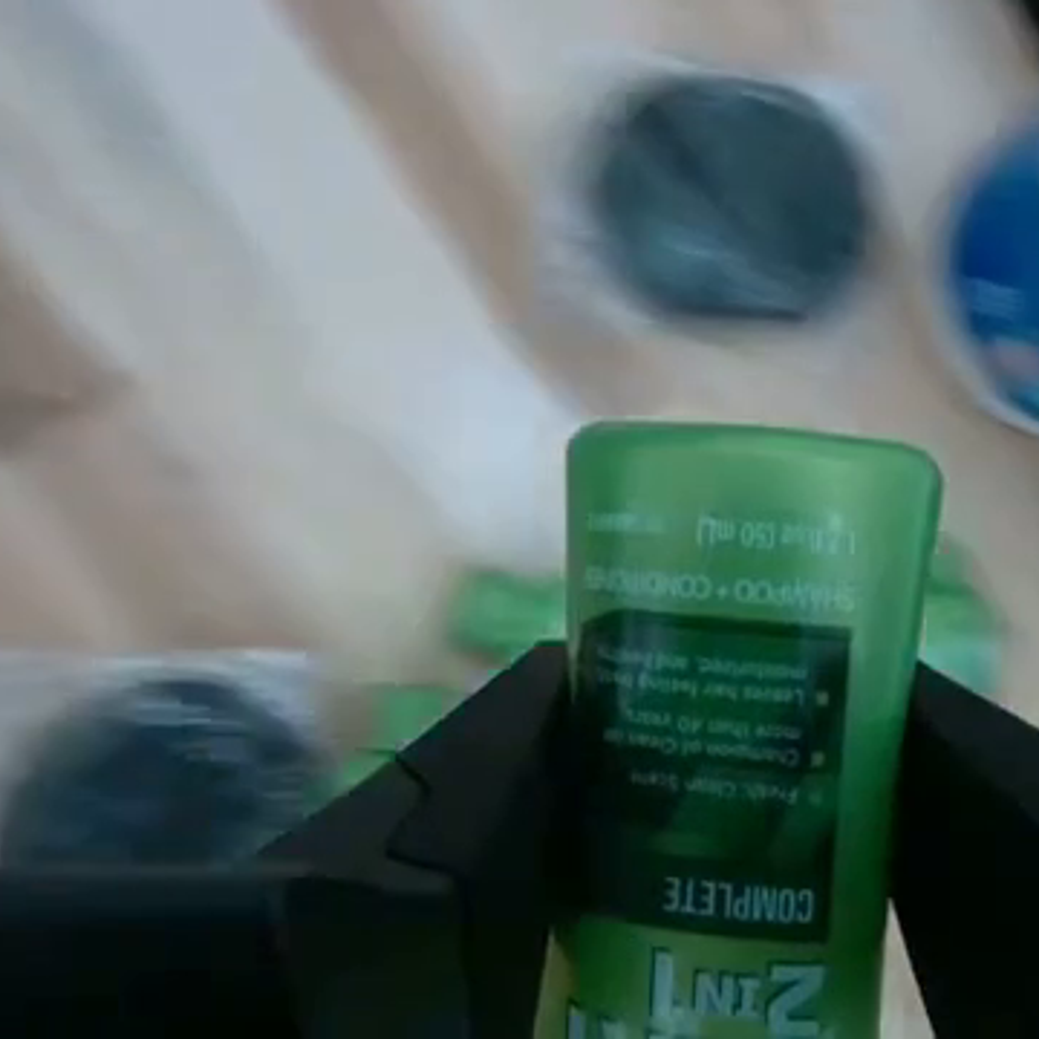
Q: To turn away from the green bottle @ <751, 532>, should the wrist camera pan right or left? Answer in JSON.
A: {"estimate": "left"}
Q: If the camera turned away from the green bottle @ <751, 532> by mistake, from which edge of the view would the green bottle @ <751, 532> leave, right or left? Answer in JSON.
A: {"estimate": "right"}
